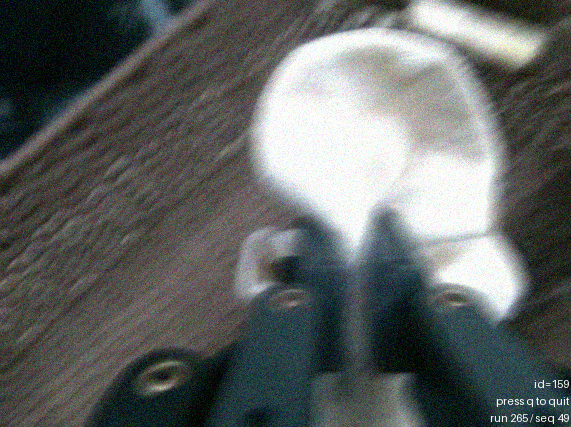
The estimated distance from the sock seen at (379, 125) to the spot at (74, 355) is 290 mm.
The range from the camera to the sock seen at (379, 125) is 107 mm.
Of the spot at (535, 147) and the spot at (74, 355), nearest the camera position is the spot at (535, 147).
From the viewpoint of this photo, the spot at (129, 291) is 304 mm away.
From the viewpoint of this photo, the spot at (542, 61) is 191 mm away.
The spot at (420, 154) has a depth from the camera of 112 mm.
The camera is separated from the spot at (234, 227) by 303 mm.
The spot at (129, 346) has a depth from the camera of 285 mm.
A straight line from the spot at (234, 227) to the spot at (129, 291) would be 94 mm long.
